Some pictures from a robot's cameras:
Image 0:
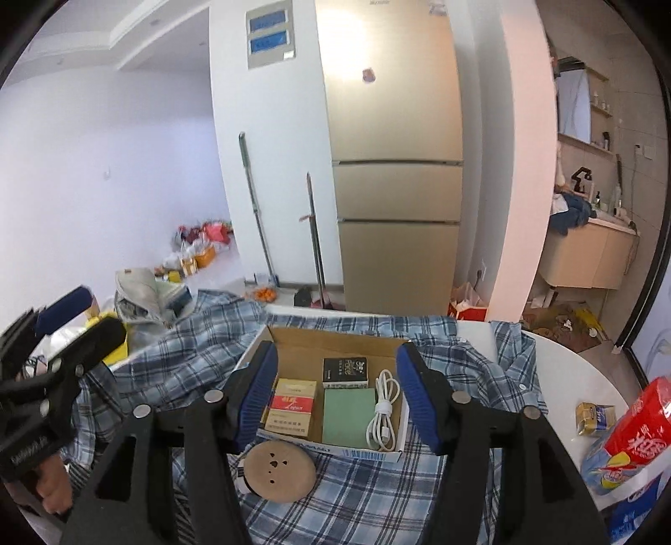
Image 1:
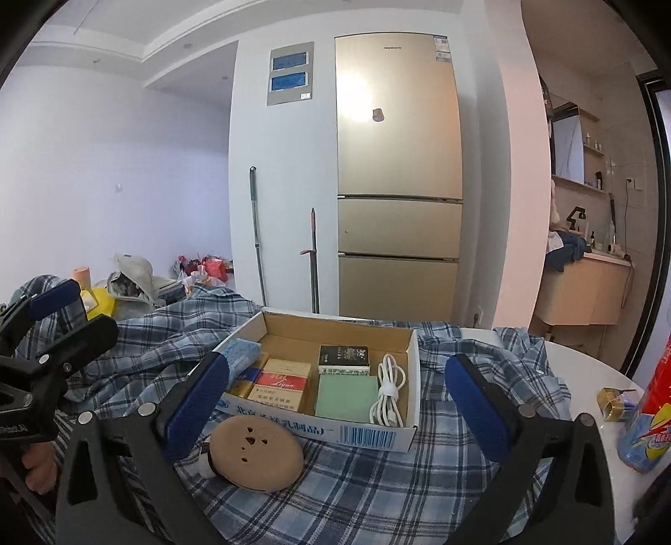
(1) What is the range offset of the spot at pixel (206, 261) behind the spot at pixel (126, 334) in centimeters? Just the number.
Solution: 251.4
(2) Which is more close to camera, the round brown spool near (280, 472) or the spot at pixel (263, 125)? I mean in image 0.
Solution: round brown spool near (280, 472)
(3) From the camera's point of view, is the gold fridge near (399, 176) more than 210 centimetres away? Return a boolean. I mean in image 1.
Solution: False
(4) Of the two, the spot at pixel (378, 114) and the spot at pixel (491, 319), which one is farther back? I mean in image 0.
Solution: spot at pixel (491, 319)
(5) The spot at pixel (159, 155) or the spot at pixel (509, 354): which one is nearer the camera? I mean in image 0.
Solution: spot at pixel (509, 354)
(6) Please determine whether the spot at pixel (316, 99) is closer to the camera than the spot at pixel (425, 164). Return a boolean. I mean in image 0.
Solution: False
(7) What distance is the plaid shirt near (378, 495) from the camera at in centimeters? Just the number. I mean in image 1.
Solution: 15.5
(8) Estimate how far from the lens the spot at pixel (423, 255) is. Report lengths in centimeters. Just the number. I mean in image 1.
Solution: 102.1
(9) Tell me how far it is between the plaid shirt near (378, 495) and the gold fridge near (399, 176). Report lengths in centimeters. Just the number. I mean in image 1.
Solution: 101.8
